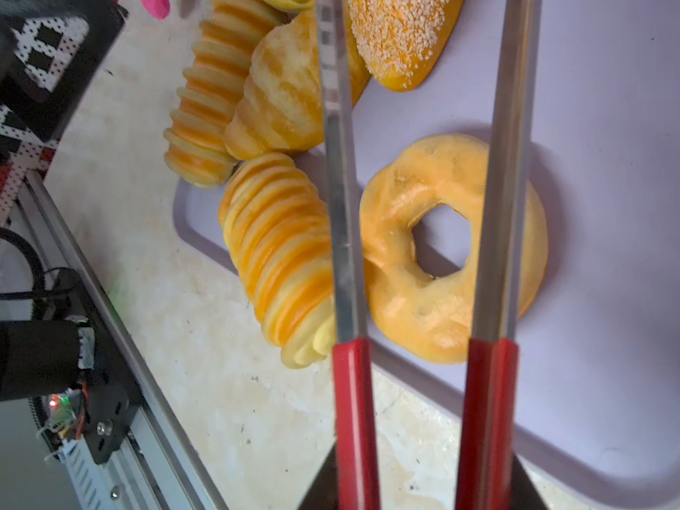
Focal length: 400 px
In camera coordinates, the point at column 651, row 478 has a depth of 5.4 in.
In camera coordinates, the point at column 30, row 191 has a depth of 23.8 in.
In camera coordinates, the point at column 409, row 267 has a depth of 7.7 in.
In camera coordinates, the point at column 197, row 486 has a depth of 12.5 in.
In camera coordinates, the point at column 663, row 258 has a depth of 5.5 in.
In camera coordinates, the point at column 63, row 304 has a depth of 18.5 in.
